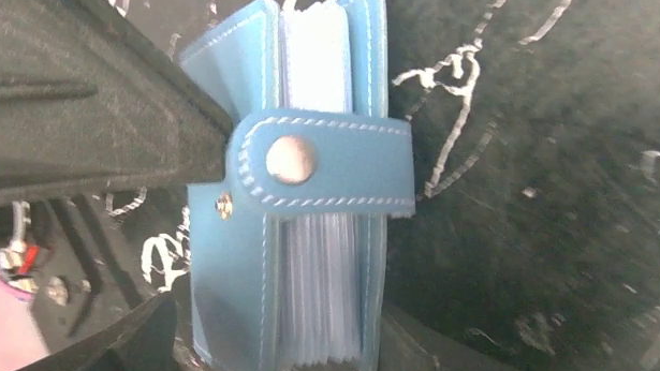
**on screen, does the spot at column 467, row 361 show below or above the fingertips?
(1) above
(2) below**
(2) below

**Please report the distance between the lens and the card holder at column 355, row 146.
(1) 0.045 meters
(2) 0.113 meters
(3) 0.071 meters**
(2) 0.113 meters

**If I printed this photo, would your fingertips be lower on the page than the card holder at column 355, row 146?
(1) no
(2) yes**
(2) yes

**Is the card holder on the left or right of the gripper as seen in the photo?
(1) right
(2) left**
(1) right

